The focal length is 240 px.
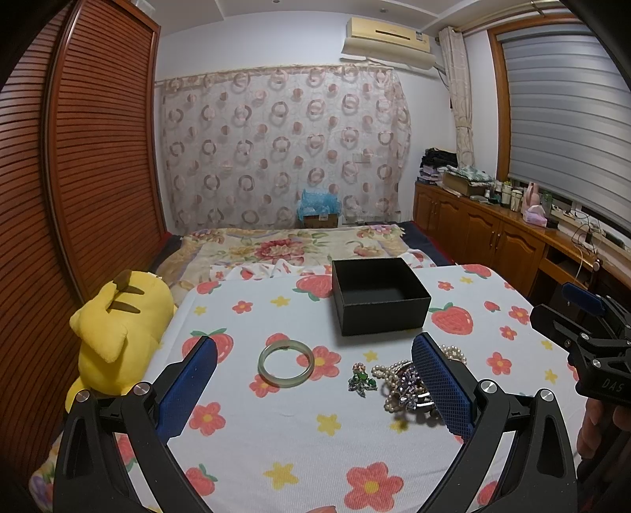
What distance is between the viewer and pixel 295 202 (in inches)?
85.14

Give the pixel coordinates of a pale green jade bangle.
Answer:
(286, 364)

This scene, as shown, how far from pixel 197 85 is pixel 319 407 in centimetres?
240.3

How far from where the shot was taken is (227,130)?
175.5cm

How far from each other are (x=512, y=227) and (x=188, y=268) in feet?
5.829

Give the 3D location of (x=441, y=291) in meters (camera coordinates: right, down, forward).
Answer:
(0.241, 0.043, 0.416)

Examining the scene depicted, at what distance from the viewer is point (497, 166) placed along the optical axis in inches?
57.76

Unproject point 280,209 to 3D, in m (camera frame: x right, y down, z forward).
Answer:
(-0.317, -0.542, 2.167)

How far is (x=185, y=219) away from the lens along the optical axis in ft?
6.754

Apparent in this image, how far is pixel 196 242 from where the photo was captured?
1.253m

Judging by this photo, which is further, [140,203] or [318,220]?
[318,220]

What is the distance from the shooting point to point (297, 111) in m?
1.775

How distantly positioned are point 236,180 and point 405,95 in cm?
178.8

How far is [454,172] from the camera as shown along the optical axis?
5.030 feet

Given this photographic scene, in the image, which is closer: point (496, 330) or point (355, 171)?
point (496, 330)

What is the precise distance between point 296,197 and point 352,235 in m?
0.925

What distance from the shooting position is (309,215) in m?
2.038

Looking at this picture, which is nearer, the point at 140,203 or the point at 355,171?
the point at 140,203

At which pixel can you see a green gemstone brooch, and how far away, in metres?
[361, 381], 0.260 metres
